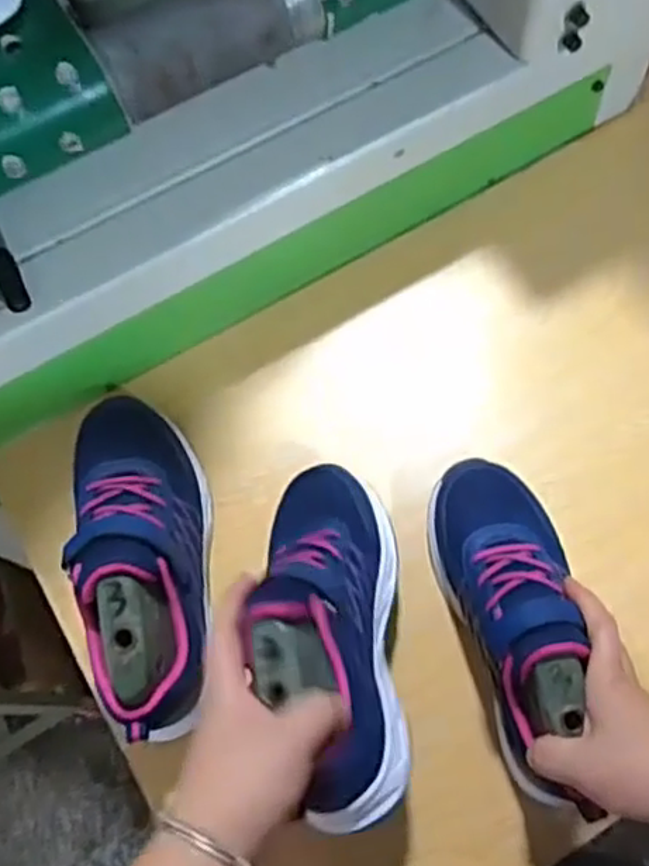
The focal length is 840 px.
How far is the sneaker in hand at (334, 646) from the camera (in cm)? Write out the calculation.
Edges: (311, 467), (334, 834)
Real span: about 23.8 cm
Span in pixels = sqrt((334 - 311)^2 + (834 - 467)^2) = 368 px
Depth = focal length * real span / span in pixels = 840 * 23.8 / 368 = 54.3 cm
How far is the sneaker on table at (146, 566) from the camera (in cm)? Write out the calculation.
Edges: (142, 399), (127, 740)
Real span: about 23.5 cm
Span in pixels = sqrt((142 - 127)^2 + (740 - 399)^2) = 341 px
Depth = focal length * real span / span in pixels = 840 * 23.5 / 341 = 57.9 cm
